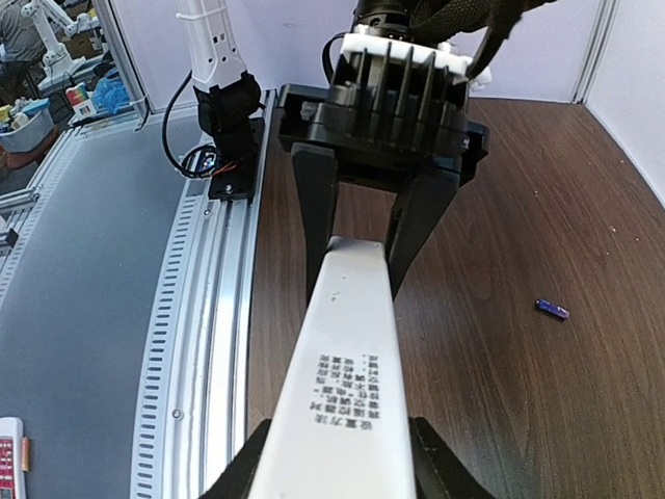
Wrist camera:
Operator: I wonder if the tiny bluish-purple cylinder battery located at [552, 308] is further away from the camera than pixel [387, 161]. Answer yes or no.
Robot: Yes
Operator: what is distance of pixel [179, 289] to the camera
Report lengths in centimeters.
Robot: 40.3 centimeters
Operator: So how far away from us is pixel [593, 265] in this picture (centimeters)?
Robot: 39.2 centimeters
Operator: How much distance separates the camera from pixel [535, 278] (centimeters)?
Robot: 38.9 centimeters
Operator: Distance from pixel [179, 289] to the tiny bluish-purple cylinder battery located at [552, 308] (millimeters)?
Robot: 448 millimeters
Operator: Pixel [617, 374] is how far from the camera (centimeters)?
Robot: 30.2 centimeters
